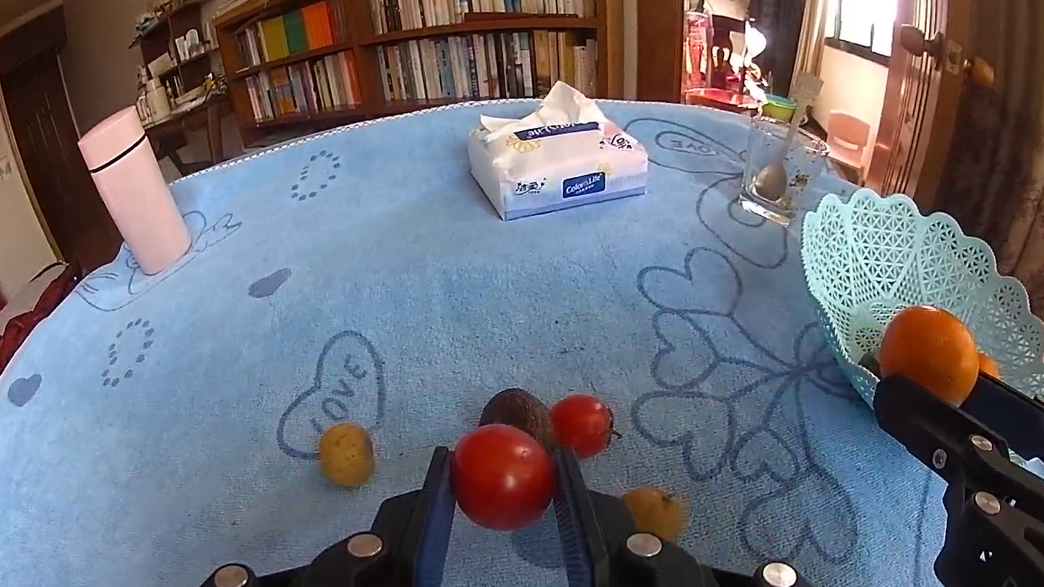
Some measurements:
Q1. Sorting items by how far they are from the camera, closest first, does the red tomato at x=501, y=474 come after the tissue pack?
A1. no

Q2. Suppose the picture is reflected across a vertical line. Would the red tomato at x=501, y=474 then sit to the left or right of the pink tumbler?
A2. left

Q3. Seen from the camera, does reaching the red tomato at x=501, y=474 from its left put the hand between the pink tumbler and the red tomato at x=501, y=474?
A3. yes

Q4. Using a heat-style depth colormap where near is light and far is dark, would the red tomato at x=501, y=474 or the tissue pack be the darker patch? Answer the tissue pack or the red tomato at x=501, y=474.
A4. the tissue pack

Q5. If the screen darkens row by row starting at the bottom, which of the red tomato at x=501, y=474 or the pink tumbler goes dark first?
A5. the red tomato

